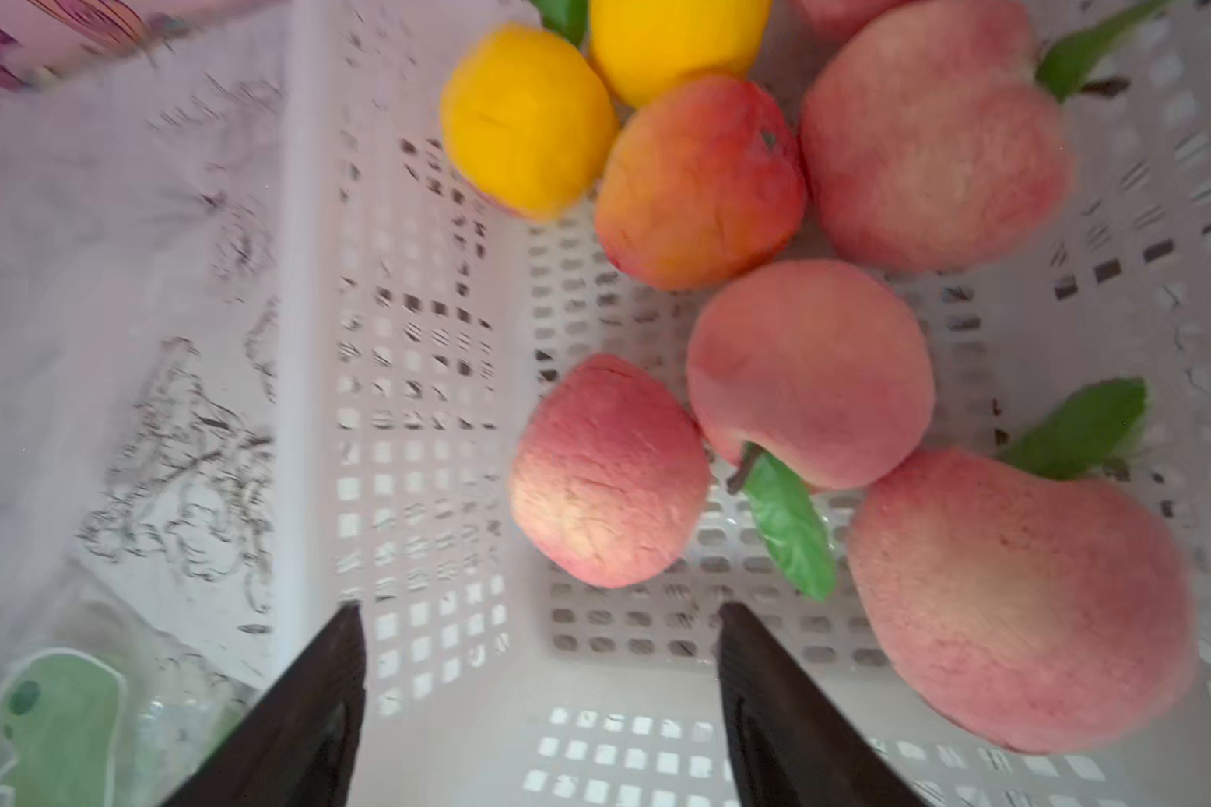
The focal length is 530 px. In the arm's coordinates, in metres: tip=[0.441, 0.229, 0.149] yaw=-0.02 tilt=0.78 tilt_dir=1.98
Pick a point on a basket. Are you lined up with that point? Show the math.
Basket: pixel (404, 366)
Spot straight below the gripper: (631, 572)
Offset right in the picture ≈ -0.078 m
Offset up in the picture ≈ 0.061 m
Picture right, in the arm's axes = (cos(yaw), sin(yaw)) = (cos(-0.02), sin(-0.02)) = (1.000, -0.020)
Picture up, in the arm's axes = (-sin(yaw), cos(yaw)) = (0.020, 1.000)
Move = offset right * picture right + offset up * picture up = -0.078 * (1.000, -0.020) + 0.061 * (0.020, 1.000) = (-0.077, 0.063) m
New position = tip + move = (0.441, 0.229) + (-0.077, 0.063) = (0.364, 0.292) m
Length of the move = sqrt((-0.077)^2 + 0.063^2) = 0.099 m
Lined up (within 0.02 m)? 0.099 >= 0.02, so no
